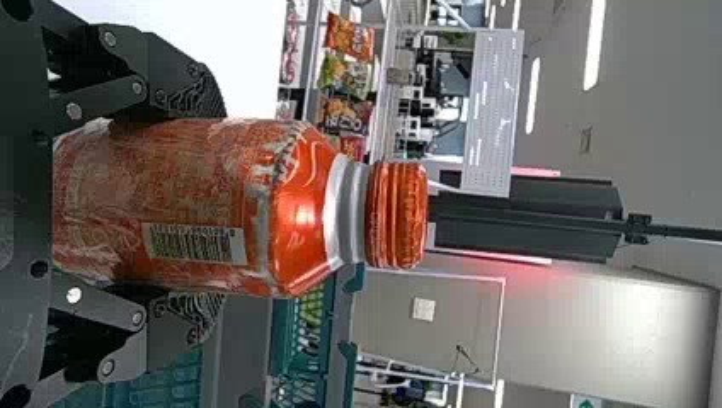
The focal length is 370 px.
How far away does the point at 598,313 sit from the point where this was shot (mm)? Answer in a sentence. The point at 598,313 is at a depth of 2076 millimetres.
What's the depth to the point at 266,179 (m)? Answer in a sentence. From where the picture was taken, the point at 266,179 is about 0.113 metres away.
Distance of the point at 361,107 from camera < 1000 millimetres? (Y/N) N
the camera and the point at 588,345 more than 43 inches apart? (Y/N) Y
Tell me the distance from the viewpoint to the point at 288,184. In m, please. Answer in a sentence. Seen from the camera, the point at 288,184 lies at a depth of 0.115 metres.
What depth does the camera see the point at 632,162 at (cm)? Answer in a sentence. Looking through the camera, the point at 632,162 is about 290.1 centimetres away.
